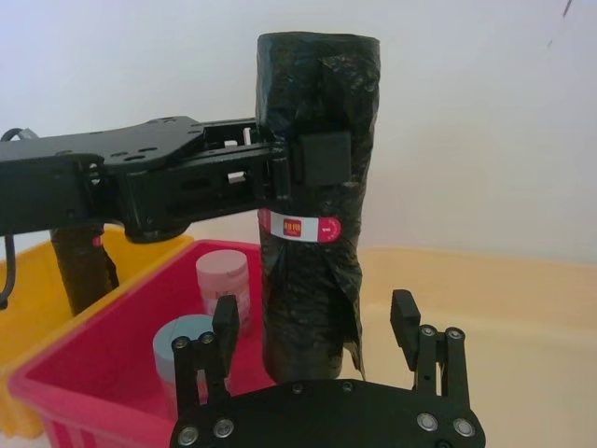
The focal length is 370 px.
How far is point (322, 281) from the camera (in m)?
0.148
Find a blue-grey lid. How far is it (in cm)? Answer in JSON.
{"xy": [191, 326], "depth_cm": 26.4}
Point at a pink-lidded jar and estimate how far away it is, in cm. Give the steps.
Location: (222, 270)
Edges: (201, 292), (248, 290)
Span in the image = sqrt((248 - 201)^2 + (292 - 290)^2) = 47 px
True span: about 4.6 cm
Depth = focal length * true span / span in the image = 370 * 4.6 / 47 = 36.2 cm
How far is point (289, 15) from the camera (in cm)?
38.3
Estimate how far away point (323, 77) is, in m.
0.116
